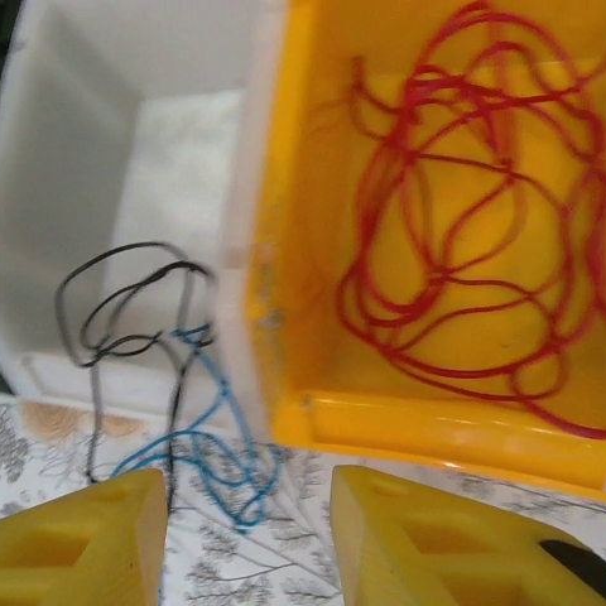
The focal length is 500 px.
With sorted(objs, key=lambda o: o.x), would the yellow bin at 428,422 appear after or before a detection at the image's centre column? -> after
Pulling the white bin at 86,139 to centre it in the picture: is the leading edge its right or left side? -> right
